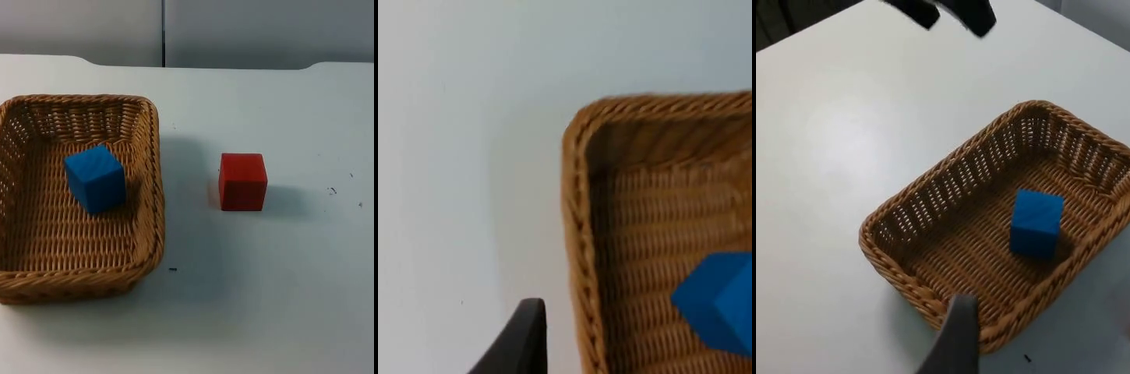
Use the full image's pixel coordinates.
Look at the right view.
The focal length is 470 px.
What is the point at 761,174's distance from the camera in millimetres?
641

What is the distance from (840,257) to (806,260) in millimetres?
39

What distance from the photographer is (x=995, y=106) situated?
2.289ft

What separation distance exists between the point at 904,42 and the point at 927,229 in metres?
0.391

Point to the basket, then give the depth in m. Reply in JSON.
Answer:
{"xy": [930, 210], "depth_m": 0.552}

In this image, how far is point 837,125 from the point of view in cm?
69.3

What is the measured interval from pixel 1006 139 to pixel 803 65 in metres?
0.385

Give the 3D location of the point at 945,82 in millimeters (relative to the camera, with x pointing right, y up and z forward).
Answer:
(3, 160, 738)

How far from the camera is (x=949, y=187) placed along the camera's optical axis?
0.556m

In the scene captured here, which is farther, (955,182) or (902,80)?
(902,80)

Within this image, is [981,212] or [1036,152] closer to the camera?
[981,212]

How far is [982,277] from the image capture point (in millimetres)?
512

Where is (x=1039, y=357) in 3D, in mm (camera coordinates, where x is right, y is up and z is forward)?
(95, -169, 467)

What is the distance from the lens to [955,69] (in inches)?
29.80

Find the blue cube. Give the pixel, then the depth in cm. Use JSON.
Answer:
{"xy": [1037, 225], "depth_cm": 48.8}

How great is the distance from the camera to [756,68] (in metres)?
0.788

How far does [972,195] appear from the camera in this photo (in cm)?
58.3

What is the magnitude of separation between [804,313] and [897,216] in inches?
5.60

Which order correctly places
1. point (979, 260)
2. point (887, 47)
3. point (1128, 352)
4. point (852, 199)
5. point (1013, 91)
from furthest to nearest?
point (887, 47) → point (1013, 91) → point (852, 199) → point (979, 260) → point (1128, 352)
